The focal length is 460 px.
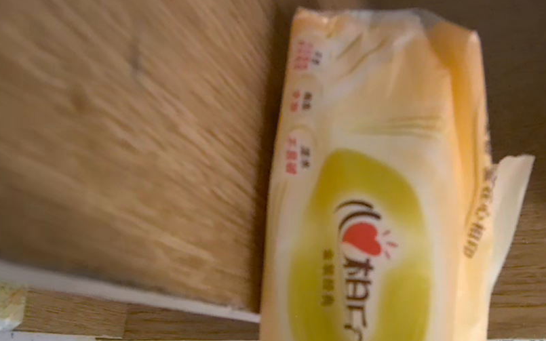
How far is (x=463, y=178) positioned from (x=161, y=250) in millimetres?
57

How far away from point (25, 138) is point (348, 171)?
0.049m

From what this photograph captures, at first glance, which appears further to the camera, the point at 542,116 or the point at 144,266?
the point at 542,116

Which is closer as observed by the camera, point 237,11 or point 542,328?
point 237,11

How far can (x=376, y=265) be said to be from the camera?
0.243ft

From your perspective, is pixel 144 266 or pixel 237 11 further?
pixel 237 11

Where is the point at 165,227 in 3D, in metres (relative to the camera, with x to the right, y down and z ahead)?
(-0.015, 0.008, 0.071)

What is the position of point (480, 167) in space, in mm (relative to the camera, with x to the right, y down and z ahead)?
(43, -1, 90)

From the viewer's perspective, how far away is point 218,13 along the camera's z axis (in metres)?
0.092

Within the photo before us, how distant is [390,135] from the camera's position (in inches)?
3.25

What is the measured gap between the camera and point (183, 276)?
2.89 inches

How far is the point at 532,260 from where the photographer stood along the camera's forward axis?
19.5 centimetres

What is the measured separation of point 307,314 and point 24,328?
193mm

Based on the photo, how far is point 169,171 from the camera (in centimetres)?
7.3

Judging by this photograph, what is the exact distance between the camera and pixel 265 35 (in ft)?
0.362

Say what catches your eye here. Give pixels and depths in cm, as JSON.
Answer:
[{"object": "cream-yellow tissue pack", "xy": [367, 283], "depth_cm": 7.3}]

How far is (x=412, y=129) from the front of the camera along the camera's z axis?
8.2 centimetres

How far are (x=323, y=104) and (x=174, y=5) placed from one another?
0.030 meters
